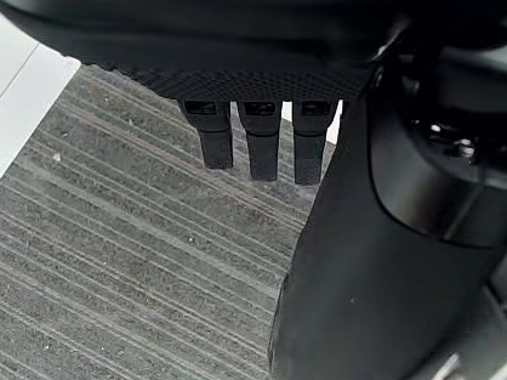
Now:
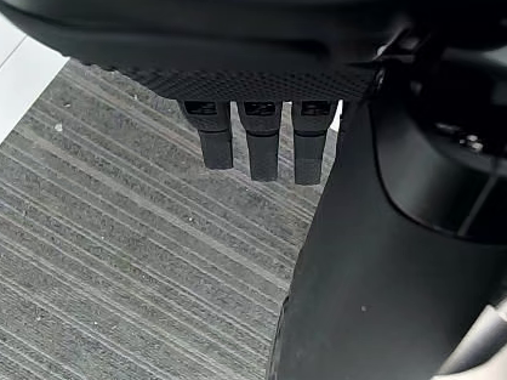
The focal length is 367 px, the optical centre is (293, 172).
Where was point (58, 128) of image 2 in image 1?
[56, 157]
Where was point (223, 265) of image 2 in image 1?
[225, 284]
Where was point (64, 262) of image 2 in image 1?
[69, 290]
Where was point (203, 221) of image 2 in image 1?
[203, 241]
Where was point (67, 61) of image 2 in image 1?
[63, 88]
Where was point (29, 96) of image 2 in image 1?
[27, 129]
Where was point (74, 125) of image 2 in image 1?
[72, 154]
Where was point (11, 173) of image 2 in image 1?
[13, 204]
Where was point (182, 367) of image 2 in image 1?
out of view
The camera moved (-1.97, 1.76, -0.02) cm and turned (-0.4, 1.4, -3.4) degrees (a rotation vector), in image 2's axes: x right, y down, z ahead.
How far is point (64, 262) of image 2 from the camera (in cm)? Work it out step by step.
Match in image 1: (69, 290)
Lens distortion: small
Without the rotation = (69, 290) rotated by (0.4, -1.4, 3.4) degrees = (50, 275)
Shift in x = 50 - 64 = -14 px
Pixels from centre = 50 - 293 = -243 px
Depth = (focal length * move right - pixels from centre * move ahead) / shift = (367 * (-1.97) - (-243) * (-0.02)) / (-14) = (-722.99 - 4.86) / (-14) = -727.85 / (-14) = 52.0 cm
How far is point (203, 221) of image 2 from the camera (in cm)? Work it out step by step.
Match in image 1: (203, 241)
Lens distortion: small
Without the rotation = (203, 241) rotated by (0.4, -1.4, 3.4) degrees = (190, 233)
Shift in x = 190 - 203 = -13 px
Pixels from centre = 190 - 293 = -103 px
Depth = (focal length * move right - pixels from centre * move ahead) / shift = (367 * (-1.97) - (-103) * (-0.02)) / (-13) = (-722.99 - 2.06) / (-13) = -725.05 / (-13) = 55.8 cm
